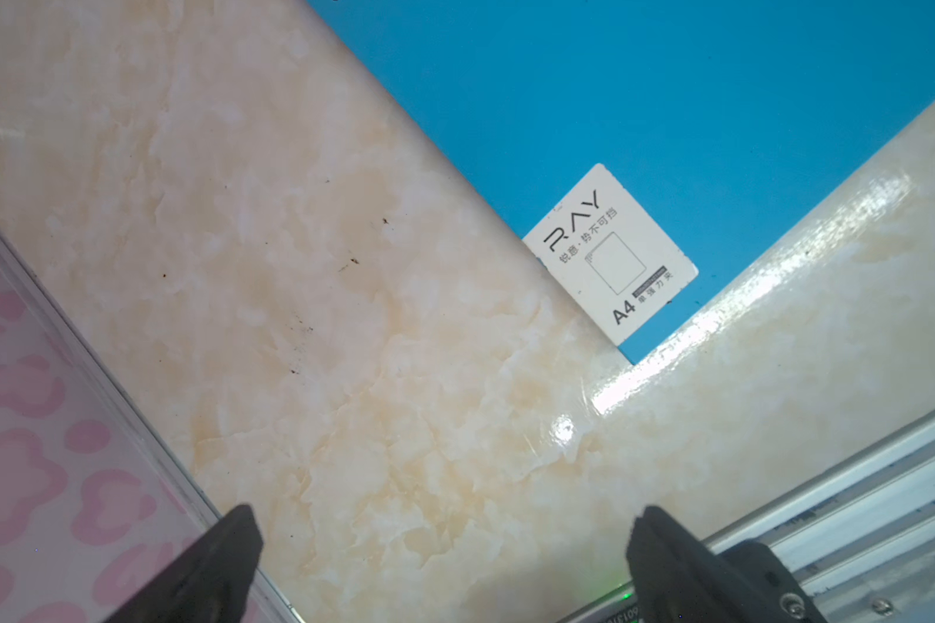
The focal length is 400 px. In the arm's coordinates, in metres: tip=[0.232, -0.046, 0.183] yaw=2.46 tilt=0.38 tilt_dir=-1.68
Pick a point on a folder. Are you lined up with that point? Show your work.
Folder: at (658, 73)
Where the gripper would land: (496, 344)
Error right in the picture ≈ 0.086 m
Error up in the picture ≈ 0.148 m
Picture right, in the arm's axes = (cos(yaw), sin(yaw)) = (cos(2.46), sin(2.46)) = (-0.777, 0.630)
Picture up, in the arm's axes = (-sin(yaw), cos(yaw)) = (-0.630, -0.777)
Move = error right × picture right + error up × picture up = 0.086 × (-0.777, 0.630) + 0.148 × (-0.630, -0.777) = (-0.160, -0.061) m
New position = tip + move = (0.232, -0.046) + (-0.160, -0.061) = (0.072, -0.107) m
Distance to move = √((-0.160)² + (-0.061)²) = 0.171 m
Lined up (within 0.02 m)? 0.171 ≥ 0.02, so no
